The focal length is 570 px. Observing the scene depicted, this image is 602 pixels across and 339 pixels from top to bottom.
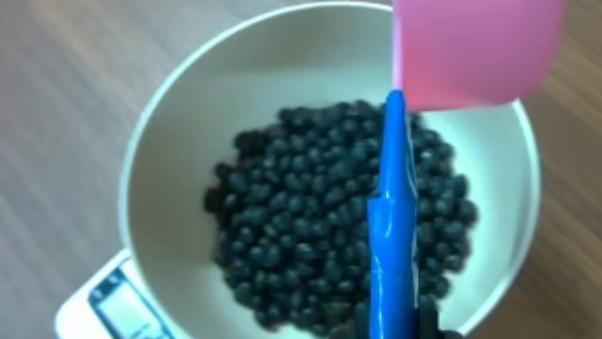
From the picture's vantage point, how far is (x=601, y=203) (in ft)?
1.00

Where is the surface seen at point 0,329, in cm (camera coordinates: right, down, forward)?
(-16.0, 8.7, 34.7)

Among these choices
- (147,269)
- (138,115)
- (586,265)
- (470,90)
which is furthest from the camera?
(138,115)

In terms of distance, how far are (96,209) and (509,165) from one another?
246mm

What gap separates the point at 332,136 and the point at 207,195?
68mm

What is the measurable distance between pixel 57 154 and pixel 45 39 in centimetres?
9.3

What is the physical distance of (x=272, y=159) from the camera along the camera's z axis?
0.29 metres

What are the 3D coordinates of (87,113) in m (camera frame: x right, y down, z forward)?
(-0.134, -0.036, 0.395)

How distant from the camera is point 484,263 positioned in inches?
9.80

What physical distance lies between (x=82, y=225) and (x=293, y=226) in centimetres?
15.2

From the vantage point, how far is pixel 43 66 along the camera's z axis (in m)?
0.42

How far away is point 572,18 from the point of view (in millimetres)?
357

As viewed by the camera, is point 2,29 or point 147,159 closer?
point 147,159

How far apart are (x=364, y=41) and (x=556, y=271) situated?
16.1 centimetres

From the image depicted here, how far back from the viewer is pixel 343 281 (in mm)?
263

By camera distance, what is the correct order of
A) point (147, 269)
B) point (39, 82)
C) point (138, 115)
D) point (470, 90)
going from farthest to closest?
point (39, 82) > point (138, 115) > point (147, 269) > point (470, 90)

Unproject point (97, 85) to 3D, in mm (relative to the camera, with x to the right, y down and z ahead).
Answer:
(-130, -56, 403)

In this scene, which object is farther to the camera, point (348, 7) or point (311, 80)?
point (311, 80)

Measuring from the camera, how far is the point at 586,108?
0.33 metres

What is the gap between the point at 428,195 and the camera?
10.75 inches

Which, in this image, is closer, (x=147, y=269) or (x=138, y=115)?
(x=147, y=269)

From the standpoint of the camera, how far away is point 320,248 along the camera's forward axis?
270mm

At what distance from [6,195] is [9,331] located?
0.274 ft
